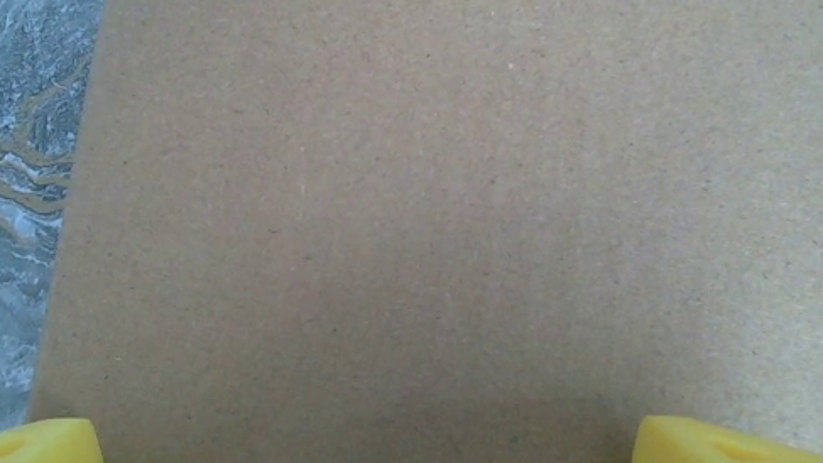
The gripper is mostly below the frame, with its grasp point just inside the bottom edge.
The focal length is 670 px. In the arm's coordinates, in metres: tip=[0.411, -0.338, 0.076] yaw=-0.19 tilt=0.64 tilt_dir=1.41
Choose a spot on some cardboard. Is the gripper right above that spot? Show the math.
Cardboard: at (479, 164)
Spot straight below the gripper: (364, 448)
Offset right in the picture ~ 0.018 m
Offset up in the picture ~ 0.043 m
Picture right, in the arm's axes = (cos(yaw), sin(yaw)) = (cos(-0.19), sin(-0.19)) = (0.982, -0.189)
Picture up, in the arm's axes = (-sin(yaw), cos(yaw)) = (0.189, 0.982)
Move = offset right * picture right + offset up * picture up = 0.018 * (0.982, -0.189) + 0.043 * (0.189, 0.982) = (0.026, 0.039) m
Goal = tip + move = (0.411, -0.338) + (0.026, 0.039) = (0.437, -0.299) m
Distance to move = sqrt(0.026**2 + 0.039**2) = 0.047 m
Lined up (within 0.02 m)? 0.047 >= 0.02, so no
